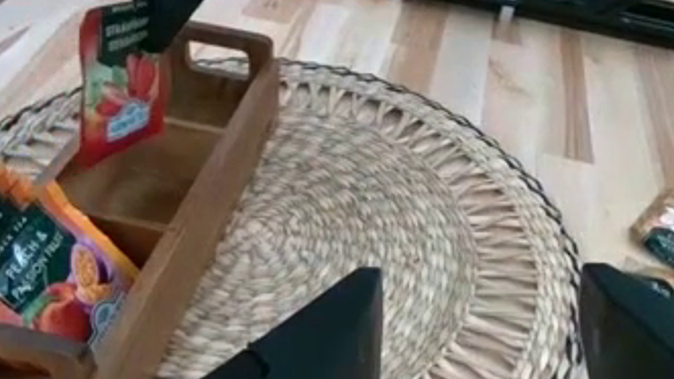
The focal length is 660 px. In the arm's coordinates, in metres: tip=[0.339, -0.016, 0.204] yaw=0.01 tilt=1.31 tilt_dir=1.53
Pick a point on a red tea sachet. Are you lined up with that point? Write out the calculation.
Red tea sachet: pixel (125, 88)
Where the gripper would land if lowered straight down: below the image
Gap right in the image ≈ -0.140 m
Gap up in the image ≈ 0.205 m
Image right, in the arm's axes = (cos(yaw), sin(yaw)) = (cos(0.01), sin(0.01)) = (1.000, 0.010)
Image up, in the arm's axes = (-sin(yaw), cos(yaw)) = (-0.010, 1.000)
Move = gap right × image right + gap up × image up = -0.140 × (1.000, 0.010) + 0.205 × (-0.010, 1.000) = (-0.142, 0.204) m
New position = tip + move = (0.339, -0.016) + (-0.142, 0.204) = (0.197, 0.188) m
Distance to move = √((-0.142)² + 0.204²) = 0.249 m
Lined up (within 0.02 m)? 0.249 ≥ 0.02, so no
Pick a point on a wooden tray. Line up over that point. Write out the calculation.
Wooden tray: pixel (161, 190)
Where the gripper would land if lowered straight down: below the image
Gap right in the image ≈ -0.134 m
Gap up in the image ≈ 0.230 m
Image right, in the arm's axes = (cos(yaw), sin(yaw)) = (cos(0.01), sin(0.01)) = (1.000, 0.010)
Image up, in the arm's axes = (-sin(yaw), cos(yaw)) = (-0.010, 1.000)
Move = gap right × image right + gap up × image up = -0.134 × (1.000, 0.010) + 0.230 × (-0.010, 1.000) = (-0.136, 0.229) m
New position = tip + move = (0.339, -0.016) + (-0.136, 0.229) = (0.203, 0.213) m
Distance to move = √((-0.136)² + 0.229²) = 0.266 m
Lined up to begin with (within 0.02 m)? 0.266 ≥ 0.02, so no
